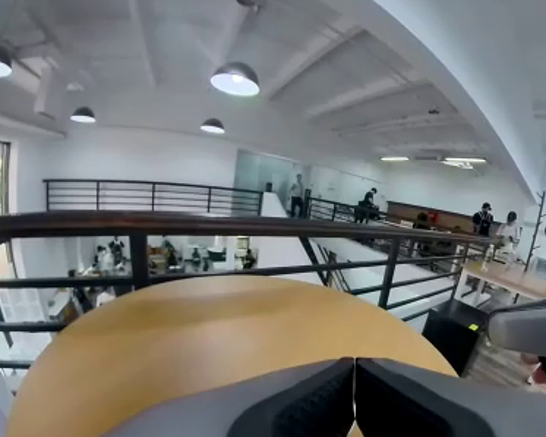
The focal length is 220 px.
Compute the depth of the surface at (406, 185) in camera coordinates.
A: 6.0 metres
B: 24.8 metres
C: 12.2 metres
A
Which is the far one, the surface at (284, 365) or the surface at (504, 299)?
A: the surface at (284, 365)
B: the surface at (504, 299)
B
What's farther from the viewpoint: the surface at (439, 173) or the surface at (536, 172)?
A: the surface at (439, 173)
B: the surface at (536, 172)
A
Could you estimate how far the surface at (502, 151) is from the camera?
A: 1.8 metres
B: 1.1 metres
C: 2.7 metres
A
